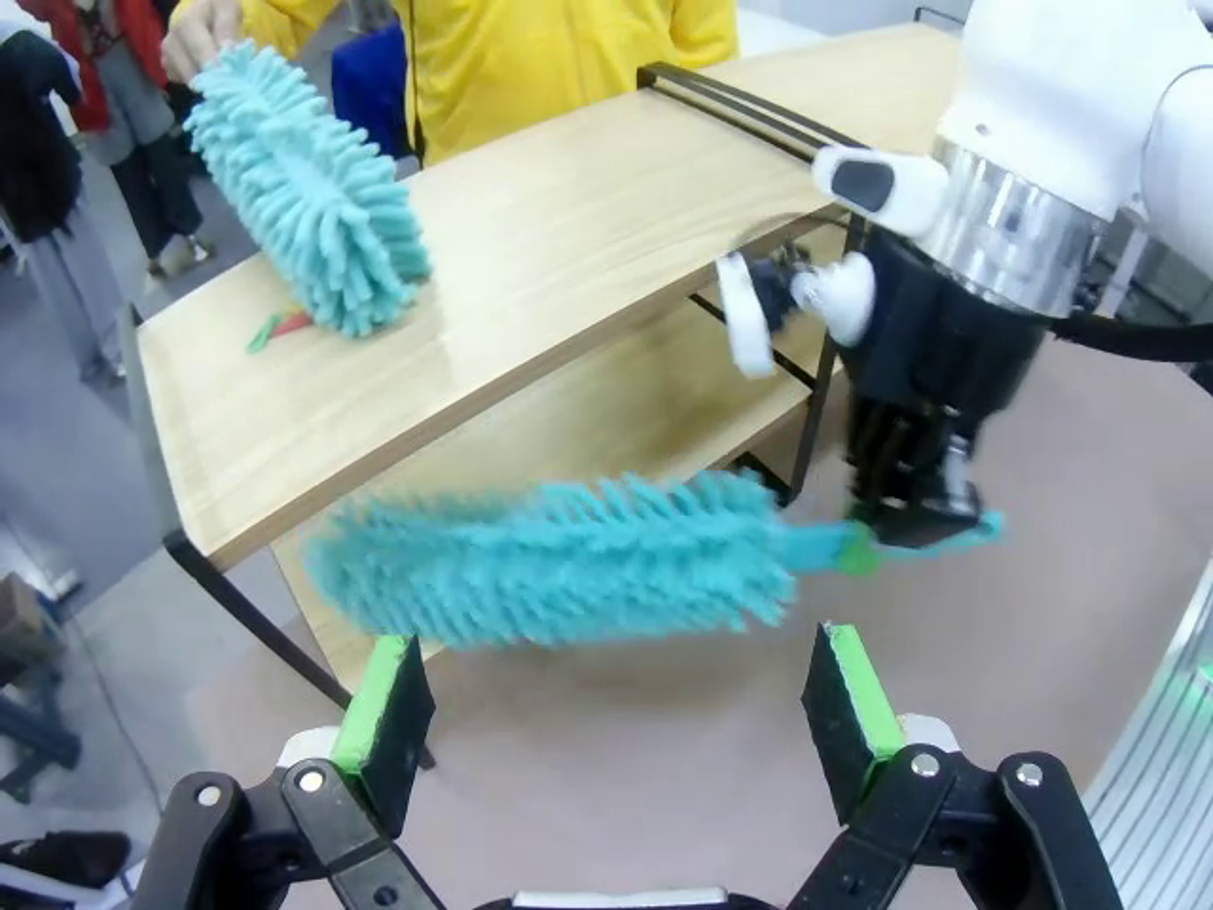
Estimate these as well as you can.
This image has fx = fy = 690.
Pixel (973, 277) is 51 mm above the table.
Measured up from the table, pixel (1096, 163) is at 109 mm.
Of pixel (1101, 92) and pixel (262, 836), pixel (1101, 92) is higher.
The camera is 210 mm above the table.
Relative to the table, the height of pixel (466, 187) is 0 mm.
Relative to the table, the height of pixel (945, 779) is 107 mm.
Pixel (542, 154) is 0 mm above the table.
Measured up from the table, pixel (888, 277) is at 34 mm.
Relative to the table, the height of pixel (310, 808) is 118 mm.
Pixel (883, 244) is 41 mm above the table.
